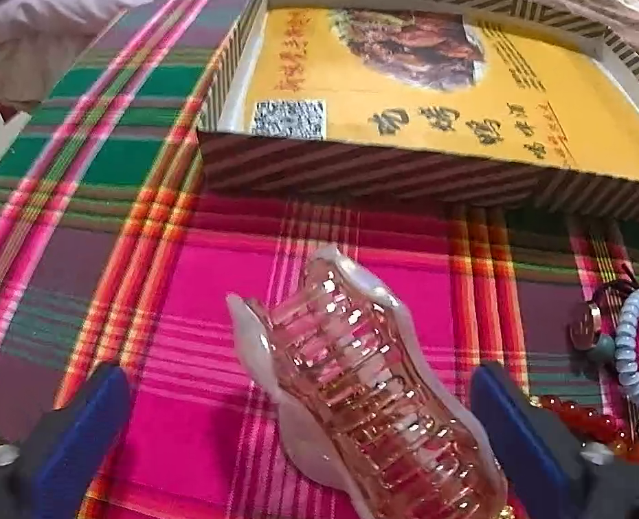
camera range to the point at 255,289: 15.9 cm
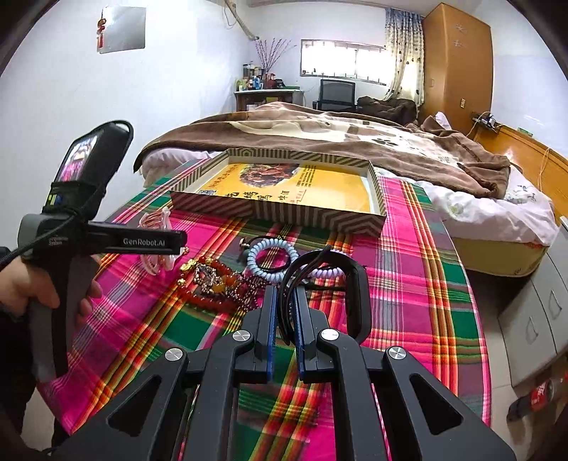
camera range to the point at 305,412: 11.8 cm
